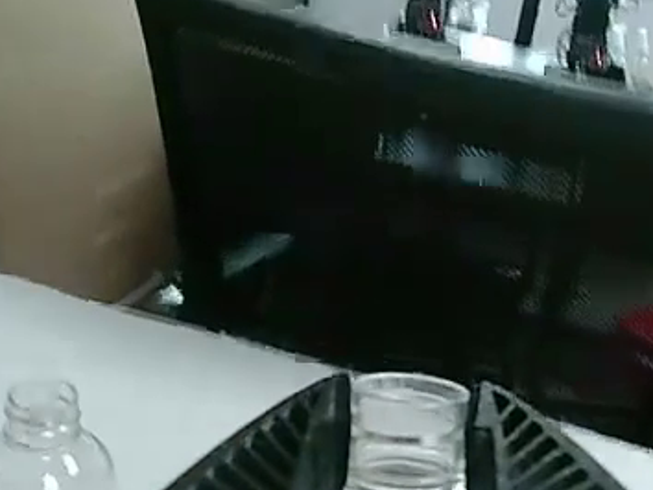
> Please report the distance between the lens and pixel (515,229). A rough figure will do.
Around 65 cm.
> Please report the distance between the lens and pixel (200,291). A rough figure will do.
Around 78 cm.
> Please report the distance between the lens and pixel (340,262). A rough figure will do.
Around 72 cm.
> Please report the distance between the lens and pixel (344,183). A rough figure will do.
Around 69 cm.
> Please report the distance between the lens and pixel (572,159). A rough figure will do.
Around 61 cm.
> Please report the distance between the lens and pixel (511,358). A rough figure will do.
Around 69 cm.
